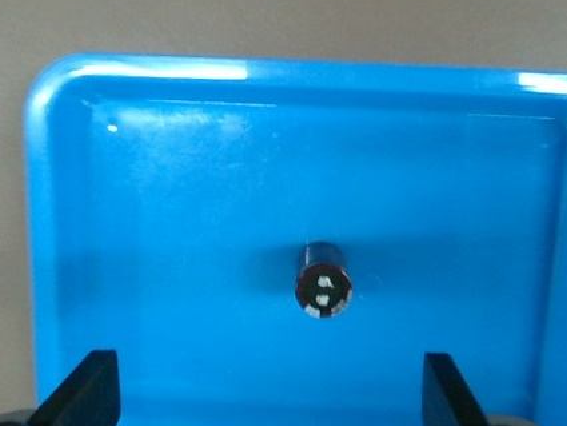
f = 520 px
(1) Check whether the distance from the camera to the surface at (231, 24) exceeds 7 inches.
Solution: Yes.
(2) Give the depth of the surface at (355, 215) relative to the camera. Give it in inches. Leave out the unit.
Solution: 12.2
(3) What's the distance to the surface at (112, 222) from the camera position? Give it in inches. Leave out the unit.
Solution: 12.5
